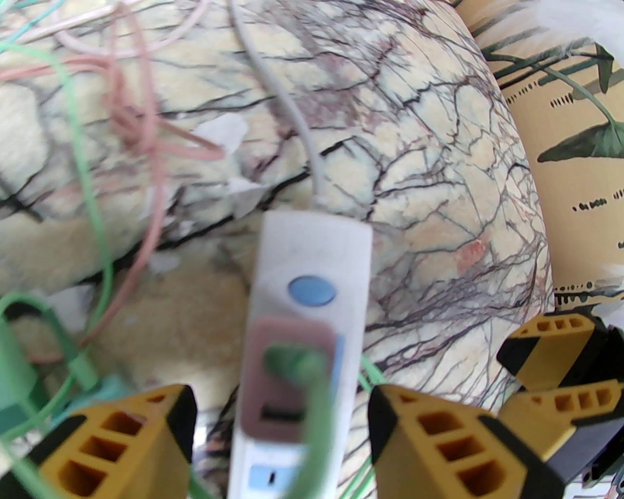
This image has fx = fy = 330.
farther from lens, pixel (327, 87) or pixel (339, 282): pixel (327, 87)
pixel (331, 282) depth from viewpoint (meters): 0.141
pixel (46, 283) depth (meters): 0.117
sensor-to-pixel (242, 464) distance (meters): 0.117
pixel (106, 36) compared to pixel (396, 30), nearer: pixel (106, 36)
